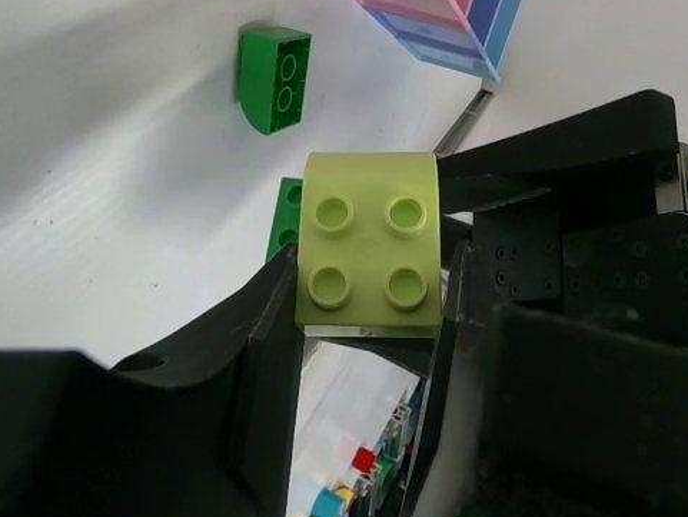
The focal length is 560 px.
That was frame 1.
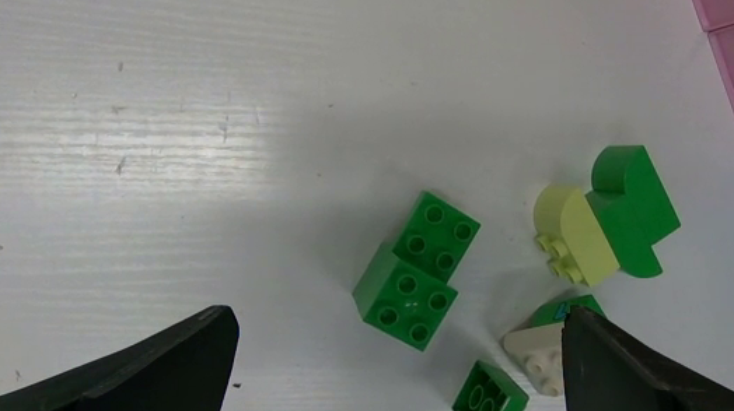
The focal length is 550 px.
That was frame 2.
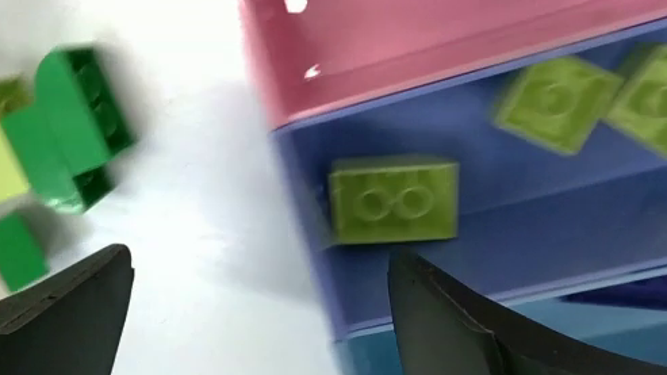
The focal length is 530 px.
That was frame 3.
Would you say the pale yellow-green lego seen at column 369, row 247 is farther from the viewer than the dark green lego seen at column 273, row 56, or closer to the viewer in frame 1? closer
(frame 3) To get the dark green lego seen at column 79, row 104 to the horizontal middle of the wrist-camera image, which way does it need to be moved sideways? right
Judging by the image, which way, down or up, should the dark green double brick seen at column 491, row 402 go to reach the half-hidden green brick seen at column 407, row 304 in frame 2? up
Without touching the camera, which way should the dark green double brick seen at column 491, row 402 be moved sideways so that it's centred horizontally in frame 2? left
